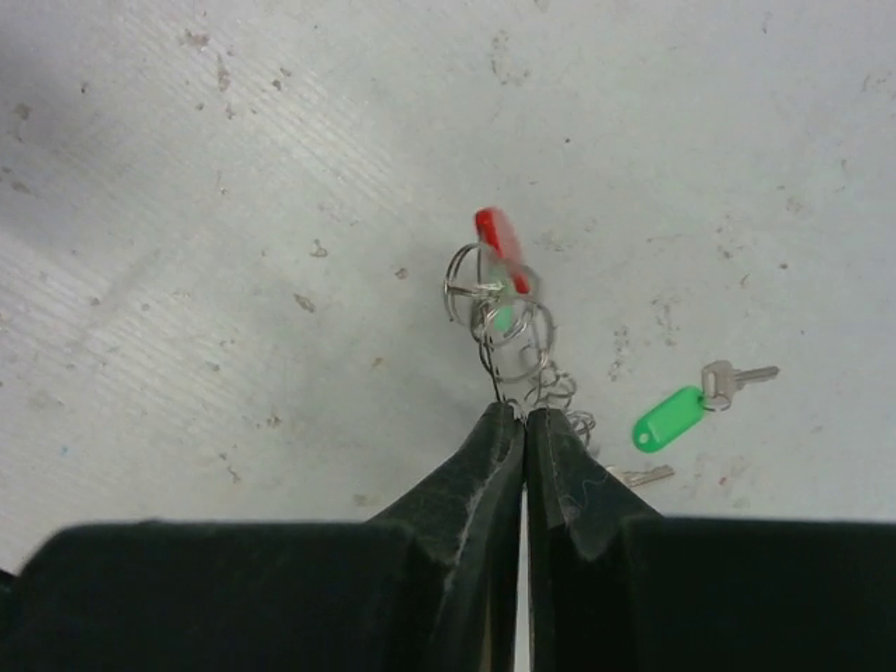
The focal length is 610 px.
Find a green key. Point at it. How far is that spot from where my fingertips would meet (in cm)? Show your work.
Where the fingertips would meet: at (522, 409), depth ~ 14.9 cm
Green key: at (676, 413), depth ~ 34.0 cm
Forward = object depth - fingertip depth = 34.0 - 14.9 = 19.1 cm
Right of the fingertips ~ 8.3 cm
Down from the fingertips ~ 2.6 cm
Distance = sqrt(forward**2 + right**2 + down**2) = sqrt(19.1**2 + 8.3**2 + 2.6**2) = 21.0 cm
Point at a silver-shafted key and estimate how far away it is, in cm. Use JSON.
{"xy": [723, 381], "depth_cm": 35.1}
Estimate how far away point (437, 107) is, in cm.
27.7
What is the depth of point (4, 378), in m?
0.234
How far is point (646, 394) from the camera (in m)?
0.334
